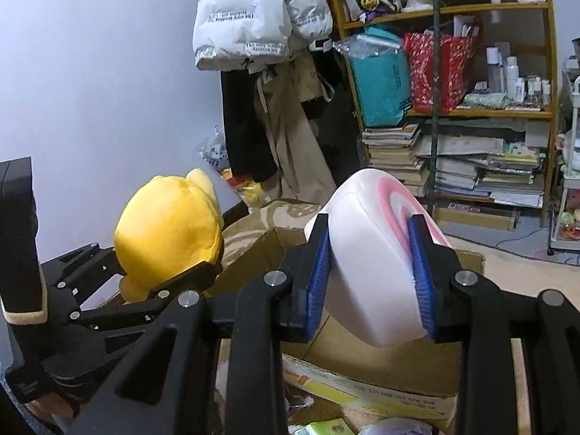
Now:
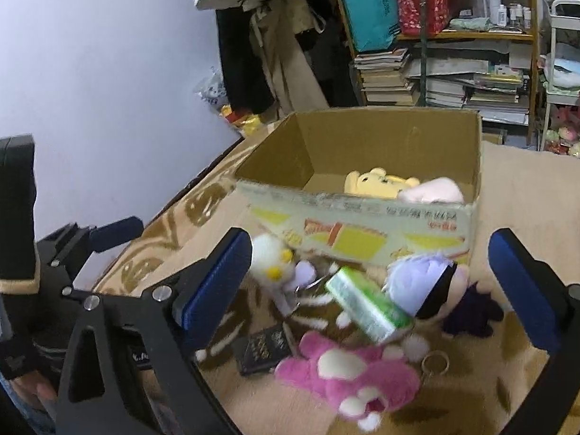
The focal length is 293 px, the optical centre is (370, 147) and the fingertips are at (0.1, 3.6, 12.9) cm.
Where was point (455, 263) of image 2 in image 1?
[435, 432]
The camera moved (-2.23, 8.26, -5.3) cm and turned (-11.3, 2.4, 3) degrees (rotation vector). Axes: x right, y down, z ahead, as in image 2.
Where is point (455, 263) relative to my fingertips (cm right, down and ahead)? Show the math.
Match in image 1: (435, 432)
Lens distortion: too large to triangulate
Depth ≈ 23.3 cm
Right of the camera ≈ 7.4 cm
Down from the camera ≈ 10.1 cm
Offset = (right, down, depth) - fingertips = (7.4, 10.1, 23.3) - (0.1, 3.6, 12.9) = (7.3, 6.5, 10.4) cm
Would the fingertips close on that exact spot? no
